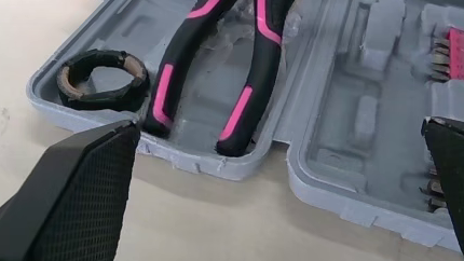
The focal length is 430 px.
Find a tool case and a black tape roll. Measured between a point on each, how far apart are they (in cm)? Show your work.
Tool case: at (355, 94), depth: about 22.1 cm
Black tape roll: at (127, 97), depth: about 20.4 cm
Offset across the image: about 11.4 cm
Depth offset = 22.1 - 20.4 = 1.7 cm
Straight-line distance = sqrt(offset across the image^2 + depth offset^2) = sqrt(11.4^2 + 1.7^2) = 11.5 cm
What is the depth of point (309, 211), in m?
0.180
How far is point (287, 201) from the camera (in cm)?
18.3
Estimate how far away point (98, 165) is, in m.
0.076
